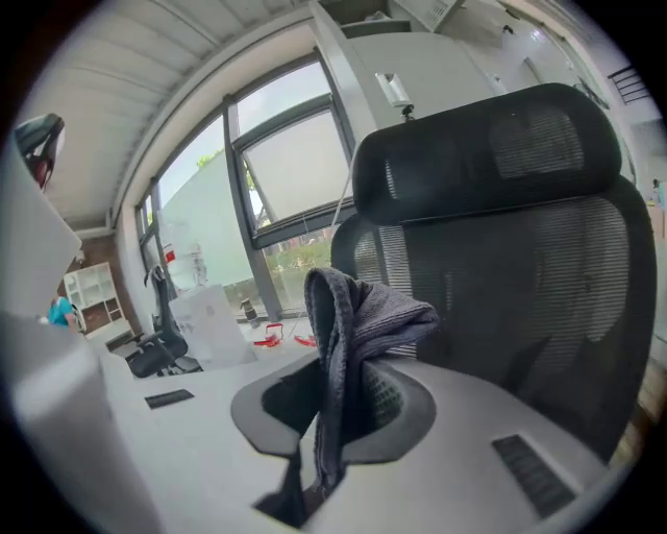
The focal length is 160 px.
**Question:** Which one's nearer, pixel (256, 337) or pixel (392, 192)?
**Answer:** Looks like pixel (392, 192).

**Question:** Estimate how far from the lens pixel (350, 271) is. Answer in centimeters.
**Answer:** Estimated at 30 cm.

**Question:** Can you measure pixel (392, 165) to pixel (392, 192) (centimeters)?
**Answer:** Best guess: 4 cm.

